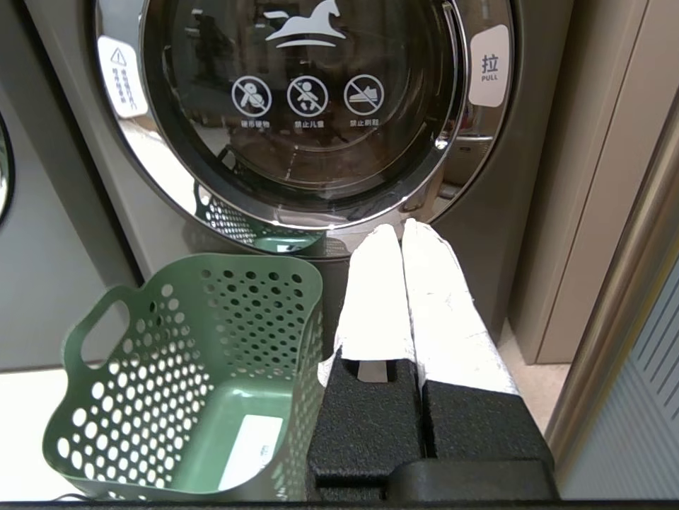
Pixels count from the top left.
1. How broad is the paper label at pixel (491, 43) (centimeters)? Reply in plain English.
A gripper closing on the paper label at pixel (491, 43) needs an opening of about 5.0 cm.
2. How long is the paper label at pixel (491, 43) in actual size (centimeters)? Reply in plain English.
At full length, the paper label at pixel (491, 43) measures close to 9.3 cm.
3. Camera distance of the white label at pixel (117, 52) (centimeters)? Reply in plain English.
From where the picture was taken, the white label at pixel (117, 52) is about 56.7 cm away.
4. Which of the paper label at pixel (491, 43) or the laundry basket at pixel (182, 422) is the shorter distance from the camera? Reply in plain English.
Comparing the paper label at pixel (491, 43) and the laundry basket at pixel (182, 422), the smaller distance from the camera belongs to the paper label.
